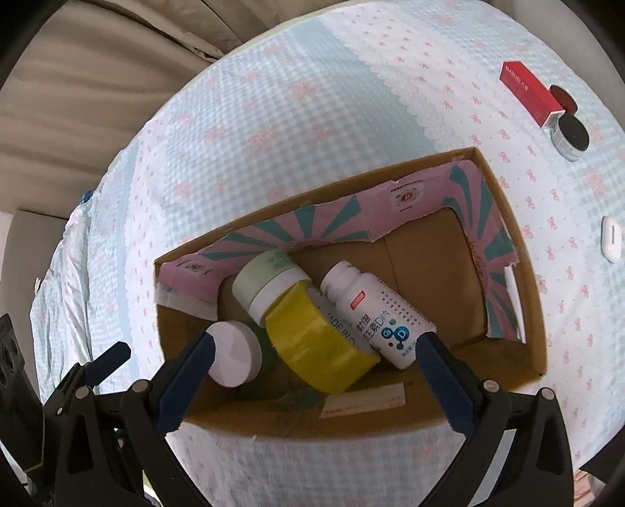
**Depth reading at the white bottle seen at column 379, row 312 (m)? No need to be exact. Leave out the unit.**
0.18

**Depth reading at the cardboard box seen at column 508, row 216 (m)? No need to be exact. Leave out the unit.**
0.11

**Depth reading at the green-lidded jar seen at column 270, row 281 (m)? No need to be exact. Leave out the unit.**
0.20

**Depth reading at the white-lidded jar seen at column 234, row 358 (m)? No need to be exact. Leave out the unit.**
0.21

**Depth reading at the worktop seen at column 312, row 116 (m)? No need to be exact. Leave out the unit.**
0.28

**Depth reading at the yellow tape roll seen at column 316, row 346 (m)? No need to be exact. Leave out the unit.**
0.15

